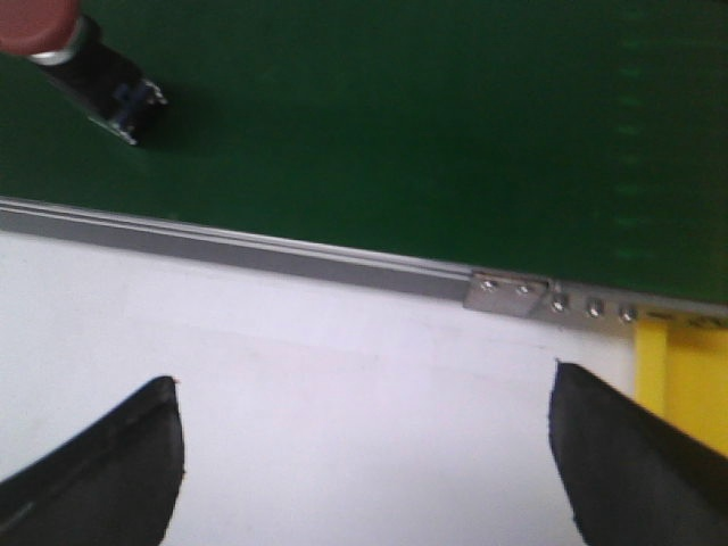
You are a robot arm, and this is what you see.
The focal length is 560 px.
Query: The surface at (x=46, y=108) — depth, in cm? Return JSON.
Result: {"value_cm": 29.7}
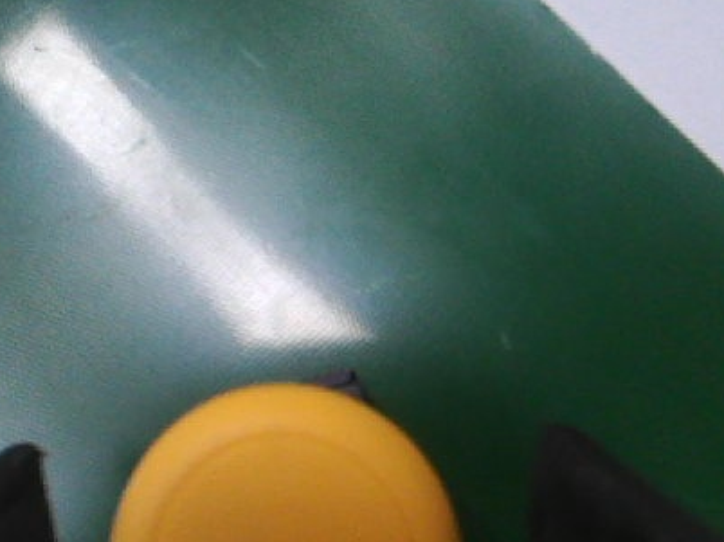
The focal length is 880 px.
Query: The surface at (x=510, y=8) — depth, in cm? Return JSON.
Result: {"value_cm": 18.0}
